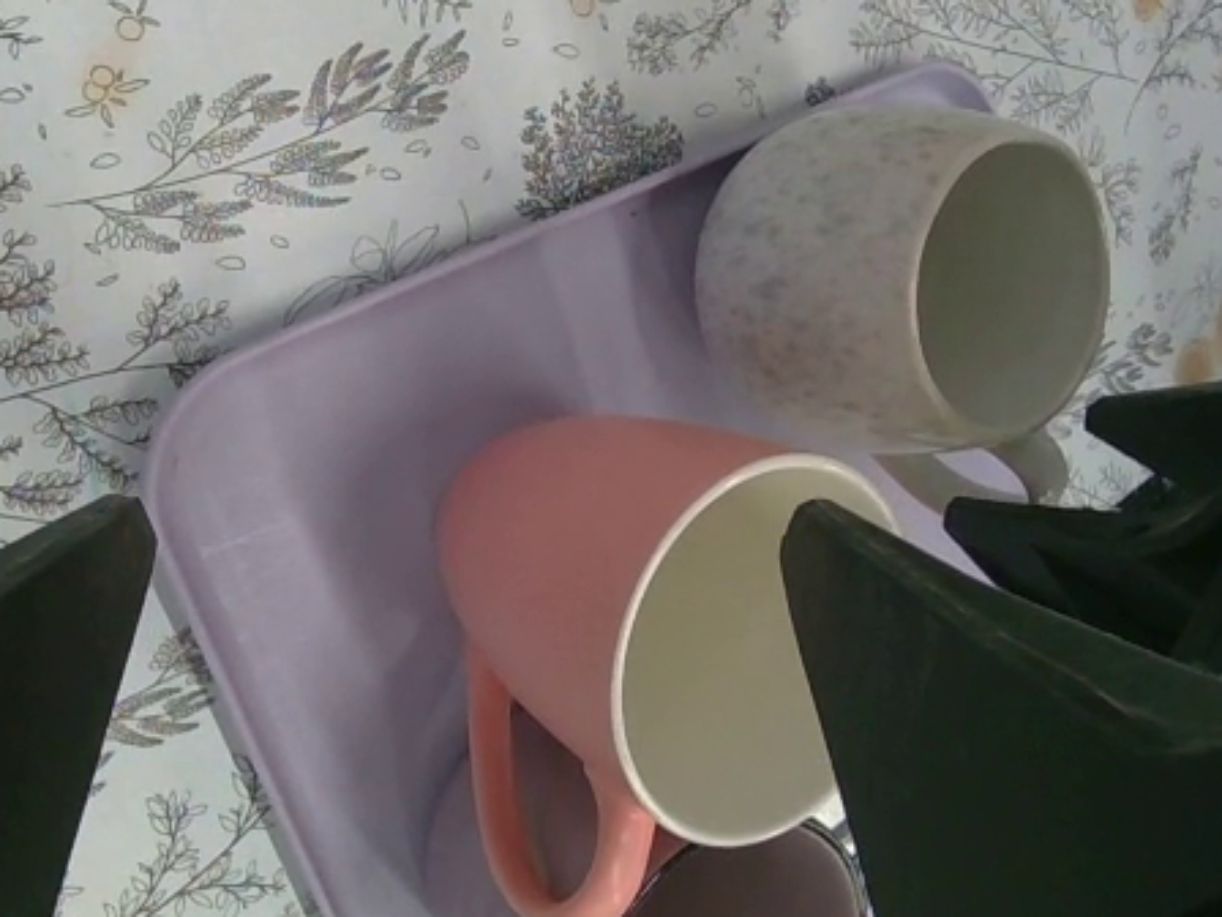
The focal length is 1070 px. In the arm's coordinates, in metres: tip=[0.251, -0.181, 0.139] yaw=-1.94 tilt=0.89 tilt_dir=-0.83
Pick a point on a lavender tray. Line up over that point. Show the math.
Lavender tray: at (304, 462)
Spot straight below the gripper: (224, 412)
Offset right in the image ≈ 0.021 m
Offset up in the image ≈ -0.015 m
Image right, in the arm's axes = (cos(yaw), sin(yaw)) = (cos(-1.94), sin(-1.94)) = (-0.361, -0.933)
Image up, in the arm's axes = (-sin(yaw), cos(yaw)) = (0.933, -0.361)
Move = offset right * image right + offset up * image up = 0.021 * (-0.361, -0.933) + (-0.015) * (0.933, -0.361) = (-0.022, -0.014) m
Target = tip + move = (0.251, -0.181) + (-0.022, -0.014) = (0.229, -0.195) m
Length of the move = sqrt((-0.022)^2 + (-0.014)^2) = 0.026 m
Already lined up (within 0.02 m)? 0.026 >= 0.02, so no
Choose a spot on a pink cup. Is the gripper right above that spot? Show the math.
Pink cup: at (606, 544)
Spot straight below the gripper: (224, 412)
Offset right in the image ≈ 0.053 m
Offset up in the image ≈ -0.020 m
Image right, in the arm's axes = (cos(yaw), sin(yaw)) = (cos(-1.94), sin(-1.94)) = (-0.361, -0.933)
Image up, in the arm's axes = (-sin(yaw), cos(yaw)) = (0.933, -0.361)
Move = offset right * image right + offset up * image up = 0.053 * (-0.361, -0.933) + (-0.020) * (0.933, -0.361) = (-0.038, -0.042) m
Target = tip + move = (0.251, -0.181) + (-0.038, -0.042) = (0.213, -0.223) m
Length of the move = sqrt((-0.038)^2 + (-0.042)^2) = 0.057 m
Lined up (within 0.02 m)? 0.057 >= 0.02, so no
